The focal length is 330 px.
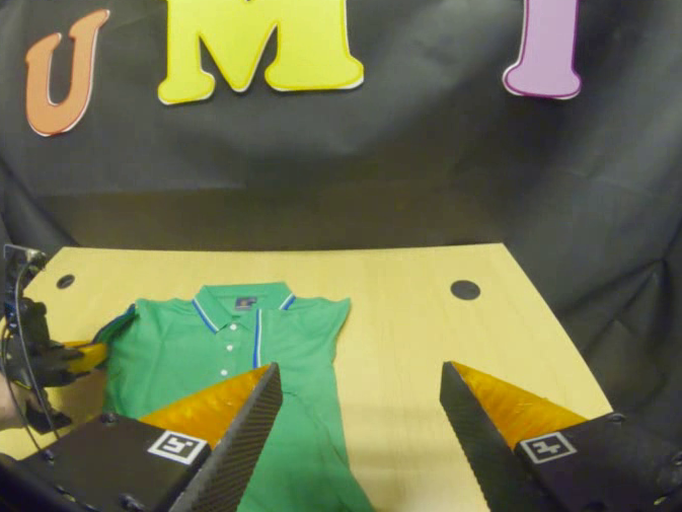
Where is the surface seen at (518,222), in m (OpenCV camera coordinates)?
(0.362, -0.072, 0.589)

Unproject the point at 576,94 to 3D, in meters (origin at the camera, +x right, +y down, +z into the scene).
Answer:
(0.386, -0.293, 0.364)

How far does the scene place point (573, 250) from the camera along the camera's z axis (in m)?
0.56

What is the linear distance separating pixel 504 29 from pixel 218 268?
2.281 ft

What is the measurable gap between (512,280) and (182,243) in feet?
2.21

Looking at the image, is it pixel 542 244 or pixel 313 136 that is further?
pixel 542 244

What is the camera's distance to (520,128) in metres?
0.43

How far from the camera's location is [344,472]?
0.28 meters

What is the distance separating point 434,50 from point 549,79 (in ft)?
0.65

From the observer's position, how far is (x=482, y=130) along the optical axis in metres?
0.44

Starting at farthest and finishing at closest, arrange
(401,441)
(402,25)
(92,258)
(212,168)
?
1. (92,258)
2. (212,168)
3. (402,25)
4. (401,441)

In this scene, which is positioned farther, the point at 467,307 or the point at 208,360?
the point at 467,307

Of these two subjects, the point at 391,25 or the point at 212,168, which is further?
the point at 212,168

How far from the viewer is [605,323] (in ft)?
1.98

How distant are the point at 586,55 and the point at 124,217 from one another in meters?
0.95

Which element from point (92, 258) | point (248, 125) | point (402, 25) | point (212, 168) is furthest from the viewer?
point (92, 258)

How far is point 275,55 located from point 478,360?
0.58 metres

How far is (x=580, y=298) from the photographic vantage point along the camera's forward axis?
60.6cm

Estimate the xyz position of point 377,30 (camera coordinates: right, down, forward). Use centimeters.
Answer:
(4.6, -36.2, 35.6)

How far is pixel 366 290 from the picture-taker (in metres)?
0.56

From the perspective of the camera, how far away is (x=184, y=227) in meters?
0.60

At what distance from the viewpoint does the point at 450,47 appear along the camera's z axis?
1.170ft

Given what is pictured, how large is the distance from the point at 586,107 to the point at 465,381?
566 millimetres
